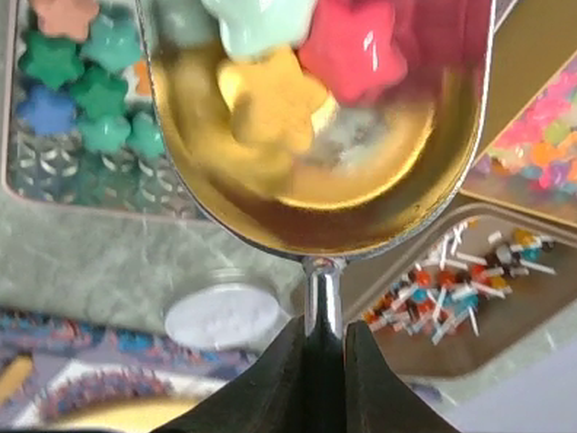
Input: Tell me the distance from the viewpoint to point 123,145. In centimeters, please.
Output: 28.3 centimetres
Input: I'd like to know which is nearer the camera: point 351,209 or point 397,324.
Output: point 351,209
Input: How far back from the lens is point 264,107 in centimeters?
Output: 11.9 centimetres
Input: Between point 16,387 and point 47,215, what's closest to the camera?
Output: point 47,215
